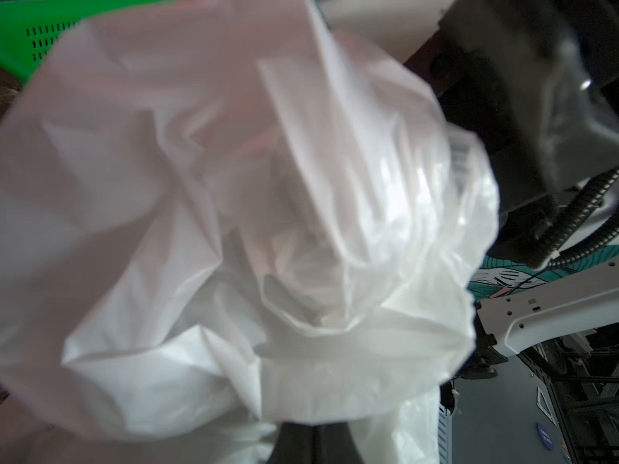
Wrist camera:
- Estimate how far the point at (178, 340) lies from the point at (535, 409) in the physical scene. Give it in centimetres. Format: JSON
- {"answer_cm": 92.6}
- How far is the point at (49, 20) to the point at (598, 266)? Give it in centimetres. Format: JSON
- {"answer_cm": 69.6}
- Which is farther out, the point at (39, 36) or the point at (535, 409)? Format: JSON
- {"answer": "point at (535, 409)"}
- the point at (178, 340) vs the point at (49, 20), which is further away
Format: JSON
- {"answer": "point at (49, 20)"}
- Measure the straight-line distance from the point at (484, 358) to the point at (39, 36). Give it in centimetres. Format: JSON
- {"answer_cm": 67.9}
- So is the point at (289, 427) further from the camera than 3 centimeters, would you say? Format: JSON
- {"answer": true}
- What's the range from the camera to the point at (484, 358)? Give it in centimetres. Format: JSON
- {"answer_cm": 36.8}
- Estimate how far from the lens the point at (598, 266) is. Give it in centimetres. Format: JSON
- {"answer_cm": 29.9}
